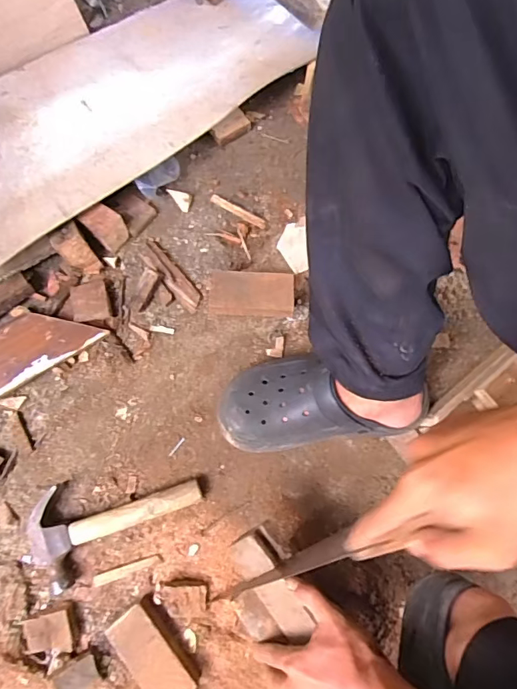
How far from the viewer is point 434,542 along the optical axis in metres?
0.290

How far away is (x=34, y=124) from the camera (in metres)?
0.679

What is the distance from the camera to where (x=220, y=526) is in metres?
0.618

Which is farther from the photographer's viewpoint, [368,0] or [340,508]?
[340,508]

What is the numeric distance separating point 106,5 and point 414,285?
2.454 feet

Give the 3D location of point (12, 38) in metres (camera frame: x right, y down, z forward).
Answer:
(-0.374, -0.465, 0.713)

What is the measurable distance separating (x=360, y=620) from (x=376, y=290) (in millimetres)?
427

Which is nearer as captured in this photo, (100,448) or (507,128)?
(507,128)

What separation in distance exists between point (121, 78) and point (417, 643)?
0.825m

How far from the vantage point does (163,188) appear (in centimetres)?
72.4

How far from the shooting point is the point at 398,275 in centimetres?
44.0

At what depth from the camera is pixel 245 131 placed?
0.750m

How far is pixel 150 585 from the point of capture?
61.4cm

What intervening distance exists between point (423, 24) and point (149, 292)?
477 mm

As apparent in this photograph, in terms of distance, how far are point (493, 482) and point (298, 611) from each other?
30.9cm

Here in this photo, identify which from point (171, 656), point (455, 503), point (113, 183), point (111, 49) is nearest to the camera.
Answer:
point (455, 503)

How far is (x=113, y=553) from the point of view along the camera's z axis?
0.615 meters

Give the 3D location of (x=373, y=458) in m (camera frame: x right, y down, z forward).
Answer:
(0.157, 0.155, 0.640)

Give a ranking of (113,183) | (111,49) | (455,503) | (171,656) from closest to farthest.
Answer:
(455,503), (171,656), (113,183), (111,49)

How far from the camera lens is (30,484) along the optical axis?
0.624m

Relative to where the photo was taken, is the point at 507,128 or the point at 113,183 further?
the point at 113,183

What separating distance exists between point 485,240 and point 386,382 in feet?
0.688

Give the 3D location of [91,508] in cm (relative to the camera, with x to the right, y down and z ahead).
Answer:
(-22.1, 21.7, 62.1)
